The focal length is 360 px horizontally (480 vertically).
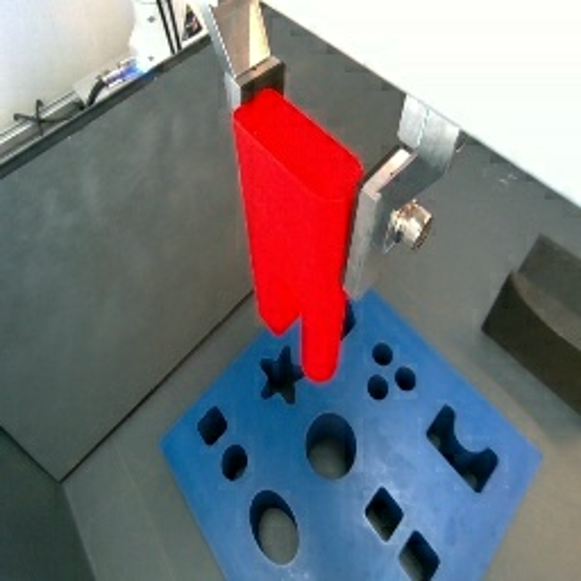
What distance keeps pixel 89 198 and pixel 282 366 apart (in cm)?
23.1

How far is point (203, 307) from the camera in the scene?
0.41 metres

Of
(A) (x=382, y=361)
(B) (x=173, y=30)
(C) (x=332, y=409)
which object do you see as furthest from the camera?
(B) (x=173, y=30)

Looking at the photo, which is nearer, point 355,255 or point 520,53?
point 520,53

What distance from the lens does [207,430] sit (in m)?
0.34

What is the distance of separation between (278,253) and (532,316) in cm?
30.0

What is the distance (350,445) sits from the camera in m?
0.32

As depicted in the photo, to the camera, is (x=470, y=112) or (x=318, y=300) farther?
(x=318, y=300)

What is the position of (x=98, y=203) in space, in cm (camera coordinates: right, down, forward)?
(-18.7, -6.8, 35.8)

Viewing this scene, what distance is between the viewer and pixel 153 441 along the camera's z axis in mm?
367

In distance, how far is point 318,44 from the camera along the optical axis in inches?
18.09

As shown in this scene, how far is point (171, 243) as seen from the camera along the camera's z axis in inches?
15.36

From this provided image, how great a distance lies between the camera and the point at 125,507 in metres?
0.34

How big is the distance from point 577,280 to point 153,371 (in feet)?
1.53

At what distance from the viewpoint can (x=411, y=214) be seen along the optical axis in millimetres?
111

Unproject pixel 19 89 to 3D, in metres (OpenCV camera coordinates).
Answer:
(-0.515, -0.297, 0.685)

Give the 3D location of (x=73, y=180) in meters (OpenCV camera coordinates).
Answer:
(-0.207, -0.083, 0.347)

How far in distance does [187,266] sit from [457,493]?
30.7cm

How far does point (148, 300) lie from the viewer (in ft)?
1.25

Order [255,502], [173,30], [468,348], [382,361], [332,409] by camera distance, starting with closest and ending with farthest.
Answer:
[255,502] < [332,409] < [382,361] < [468,348] < [173,30]

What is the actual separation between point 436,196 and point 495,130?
0.46 meters

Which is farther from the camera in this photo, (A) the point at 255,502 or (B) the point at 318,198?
(A) the point at 255,502

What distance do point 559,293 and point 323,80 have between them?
1.107ft
